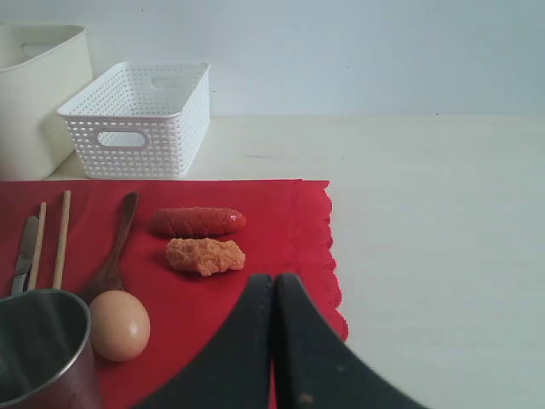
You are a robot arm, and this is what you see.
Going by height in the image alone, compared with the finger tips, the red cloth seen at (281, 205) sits higher.
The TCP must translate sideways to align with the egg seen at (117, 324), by 4.1 inches left.
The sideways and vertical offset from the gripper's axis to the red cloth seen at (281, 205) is 0.5 inches right and 4.0 inches down.
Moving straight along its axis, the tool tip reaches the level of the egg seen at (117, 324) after 5.5 inches.
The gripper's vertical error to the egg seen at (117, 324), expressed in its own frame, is 4.5 inches down.
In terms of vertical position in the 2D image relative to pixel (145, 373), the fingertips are further up.
